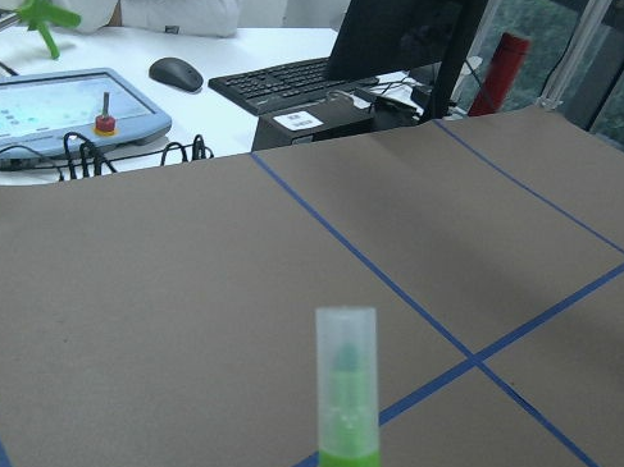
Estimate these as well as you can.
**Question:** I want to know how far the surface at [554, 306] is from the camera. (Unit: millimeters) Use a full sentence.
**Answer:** Measured from the camera, the surface at [554, 306] is 696 millimeters away.

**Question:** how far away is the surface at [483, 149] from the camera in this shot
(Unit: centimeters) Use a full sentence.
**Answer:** In this image, the depth of the surface at [483, 149] is roughly 102.7 centimeters.

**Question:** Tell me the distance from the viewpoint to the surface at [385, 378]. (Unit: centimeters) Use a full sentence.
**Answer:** The depth of the surface at [385, 378] is 53.5 centimeters.

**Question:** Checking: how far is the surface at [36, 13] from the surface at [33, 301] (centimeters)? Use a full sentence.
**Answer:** The vector from the surface at [36, 13] to the surface at [33, 301] has a length of 75.1 centimeters.

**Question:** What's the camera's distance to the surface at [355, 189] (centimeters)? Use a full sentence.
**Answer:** Relative to the camera, the surface at [355, 189] sits at a depth of 79.5 centimeters.

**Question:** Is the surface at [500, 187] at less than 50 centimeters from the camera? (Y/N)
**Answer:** N

